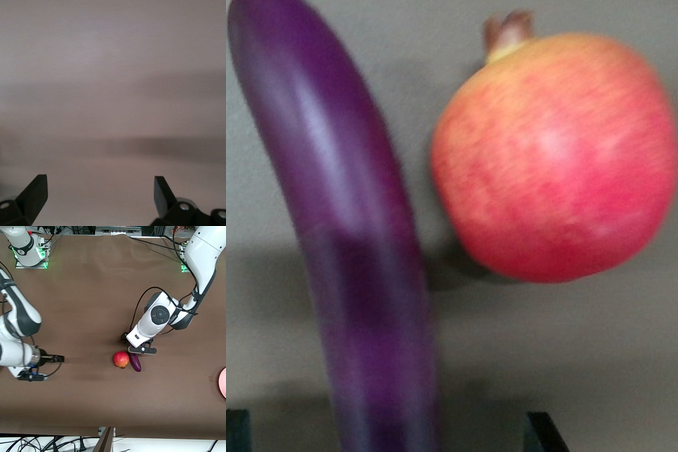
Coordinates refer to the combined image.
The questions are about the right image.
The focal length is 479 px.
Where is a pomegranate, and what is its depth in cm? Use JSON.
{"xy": [557, 155], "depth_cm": 13.4}
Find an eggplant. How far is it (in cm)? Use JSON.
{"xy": [354, 249], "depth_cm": 15.0}
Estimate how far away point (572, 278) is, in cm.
15.6
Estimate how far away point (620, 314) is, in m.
0.215
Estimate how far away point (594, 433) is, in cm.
21.8
